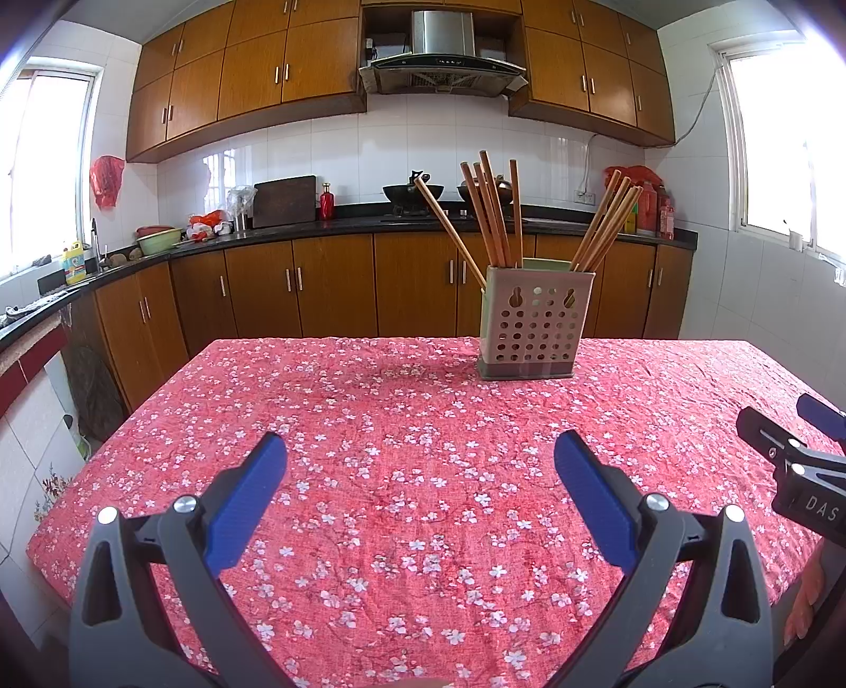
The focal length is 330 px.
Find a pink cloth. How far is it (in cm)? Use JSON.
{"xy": [421, 538], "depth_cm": 20.1}
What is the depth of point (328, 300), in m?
1.485
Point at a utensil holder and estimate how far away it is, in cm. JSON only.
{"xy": [535, 307], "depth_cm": 36.1}
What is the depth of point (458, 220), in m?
1.416
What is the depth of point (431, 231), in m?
1.388
